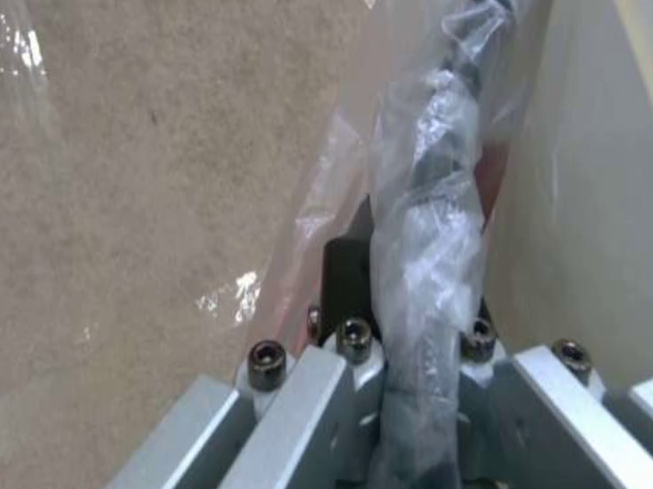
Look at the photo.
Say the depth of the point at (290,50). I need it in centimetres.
66.3 centimetres
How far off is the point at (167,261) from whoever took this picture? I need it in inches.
20.2 inches
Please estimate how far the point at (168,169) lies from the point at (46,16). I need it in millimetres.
205 millimetres
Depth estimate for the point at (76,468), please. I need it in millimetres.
428 millimetres
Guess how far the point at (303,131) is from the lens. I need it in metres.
0.632 metres
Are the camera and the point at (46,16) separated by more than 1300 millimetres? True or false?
false
